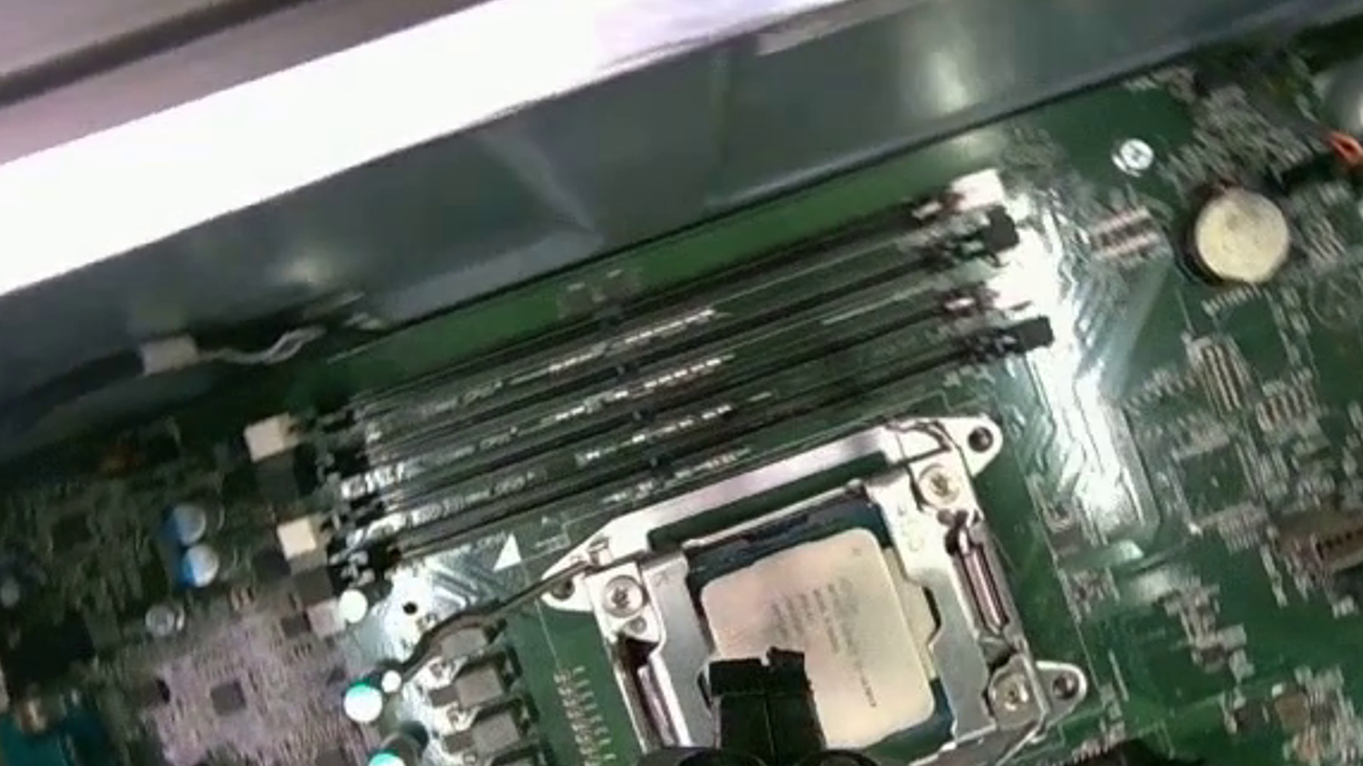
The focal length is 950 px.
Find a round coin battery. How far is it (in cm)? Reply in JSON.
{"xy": [1240, 237], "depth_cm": 19.8}
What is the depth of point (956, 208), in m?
0.19
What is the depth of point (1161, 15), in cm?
16.0
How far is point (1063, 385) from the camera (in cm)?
20.3
